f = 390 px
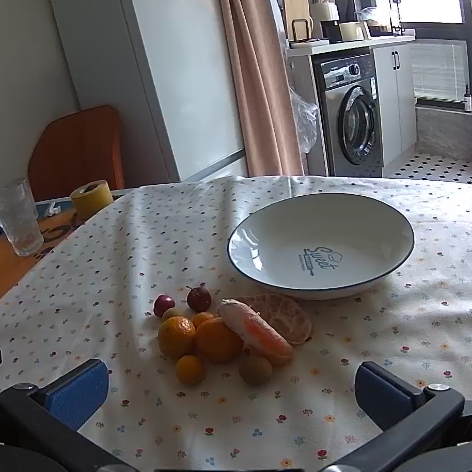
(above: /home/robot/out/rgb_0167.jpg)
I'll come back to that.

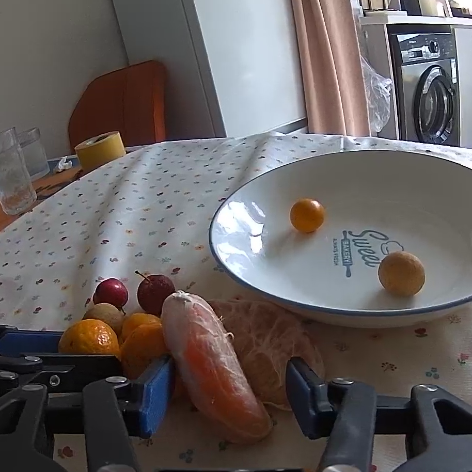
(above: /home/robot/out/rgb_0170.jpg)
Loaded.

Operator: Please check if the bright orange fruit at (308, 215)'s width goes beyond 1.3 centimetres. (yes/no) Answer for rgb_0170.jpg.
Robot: Yes.
